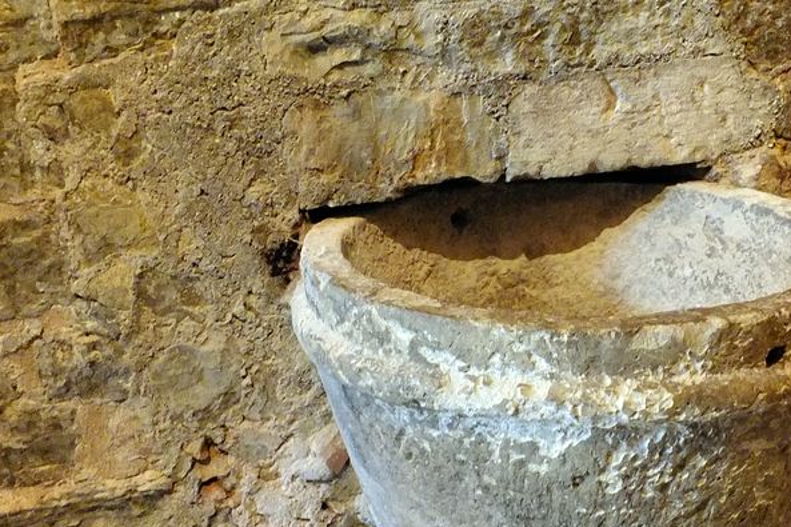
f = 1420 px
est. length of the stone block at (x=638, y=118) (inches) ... 13.6
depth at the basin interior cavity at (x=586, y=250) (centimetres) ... 192.4
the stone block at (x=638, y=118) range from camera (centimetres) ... 181.0
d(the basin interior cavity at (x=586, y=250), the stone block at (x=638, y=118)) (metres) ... 0.203
